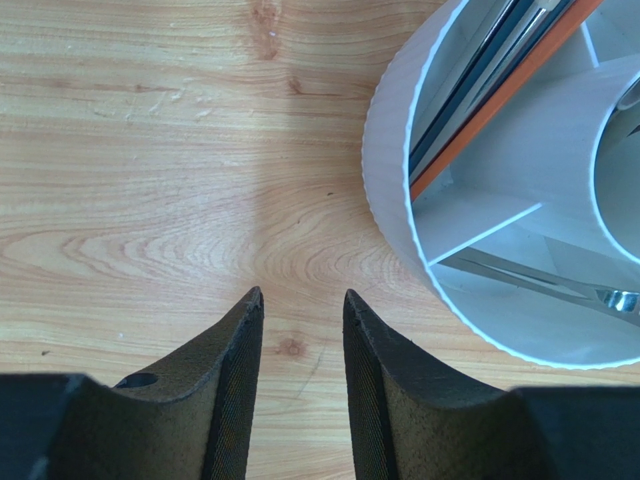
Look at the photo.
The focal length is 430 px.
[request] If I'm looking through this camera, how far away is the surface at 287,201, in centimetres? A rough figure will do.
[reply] About 23 centimetres.
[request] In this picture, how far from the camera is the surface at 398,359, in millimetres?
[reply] The surface at 398,359 sits about 88 millimetres away.
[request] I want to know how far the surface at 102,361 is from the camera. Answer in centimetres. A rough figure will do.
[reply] It's about 24 centimetres away.
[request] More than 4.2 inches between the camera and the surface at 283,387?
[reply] Yes
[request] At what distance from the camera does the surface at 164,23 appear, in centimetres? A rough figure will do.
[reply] Roughly 21 centimetres from the viewpoint.
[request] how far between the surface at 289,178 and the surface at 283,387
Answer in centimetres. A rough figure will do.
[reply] They're about 12 centimetres apart.
